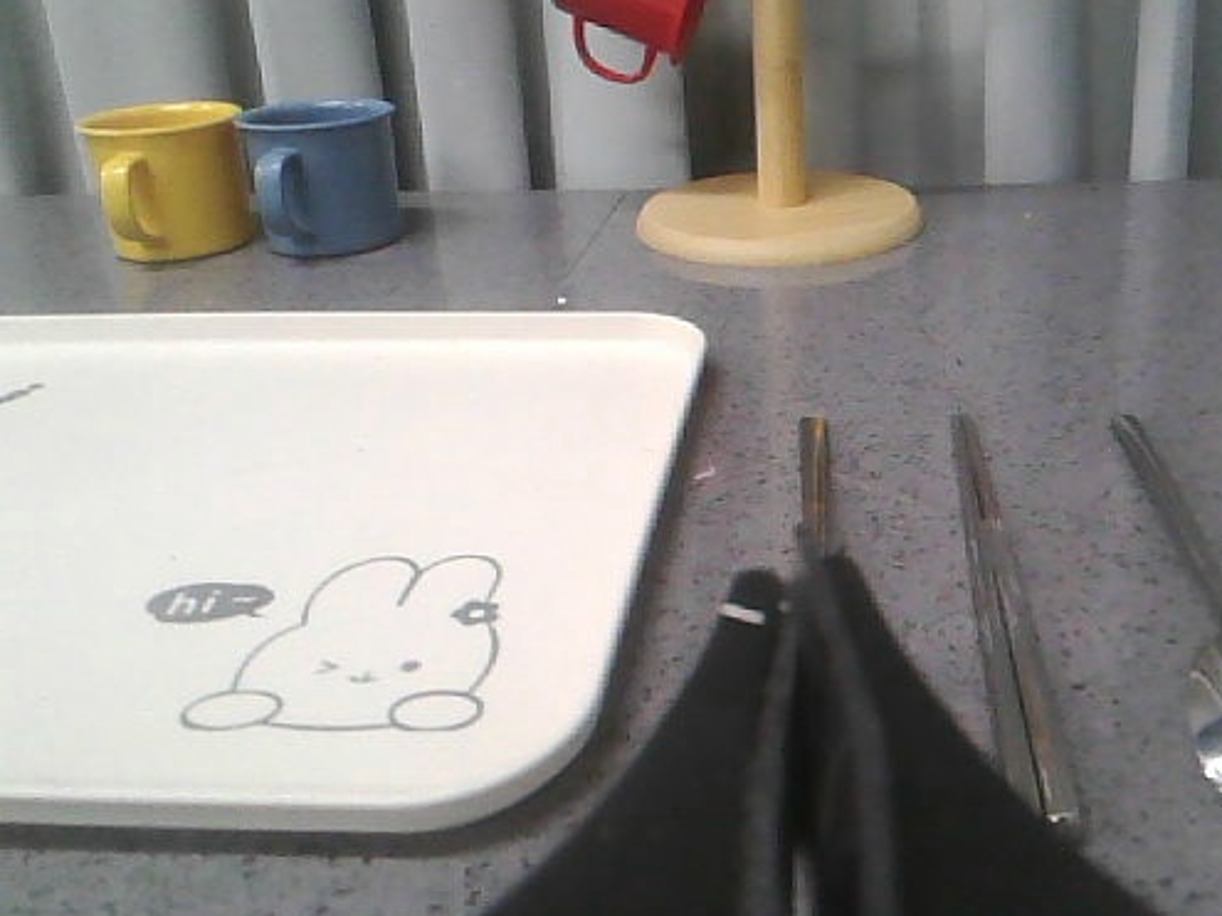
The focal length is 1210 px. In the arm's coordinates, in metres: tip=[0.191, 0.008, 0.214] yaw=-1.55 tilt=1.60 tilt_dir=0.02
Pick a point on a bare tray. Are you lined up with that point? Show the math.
Bare tray: pixel (366, 428)
Spot straight below the gripper: below the image
Offset right in the image ~ -0.148 m
Offset up in the image ~ 0.280 m
Image right, in the arm's axes = (cos(yaw), sin(yaw)) = (cos(-1.55), sin(-1.55)) = (0.021, -1.000)
Image up, in the arm's axes = (-sin(yaw), cos(yaw)) = (1.000, 0.021)
Move = offset right * image right + offset up * image up = -0.148 * (0.021, -1.000) + 0.280 * (1.000, 0.021) = (0.277, 0.154) m
Target = tip + move = (0.191, 0.008) + (0.277, 0.154) = (0.468, 0.162) m
Length of the move = sqrt(0.277**2 + 0.154**2) = 0.317 m
Lined up (within 0.02 m)? 0.317 >= 0.02, so no
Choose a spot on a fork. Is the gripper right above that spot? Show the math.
Fork: pixel (810, 477)
Spot straight below the gripper: below the image
Offset right in the image ~ 0.001 m
Offset up in the image ~ 0.236 m
Image right, in the arm's axes = (cos(yaw), sin(yaw)) = (cos(-1.55), sin(-1.55)) = (0.021, -1.000)
Image up, in the arm's axes = (-sin(yaw), cos(yaw)) = (1.000, 0.021)
Move = offset right * image right + offset up * image up = 0.001 * (0.021, -1.000) + 0.236 * (1.000, 0.021) = (0.236, 0.004) m
Target = tip + move = (0.191, 0.008) + (0.236, 0.004) = (0.427, 0.012) m
Length of the move = sqrt(0.236**2 + 0.004**2) = 0.236 m
Lined up (within 0.02 m)? 0.236 >= 0.02, so no
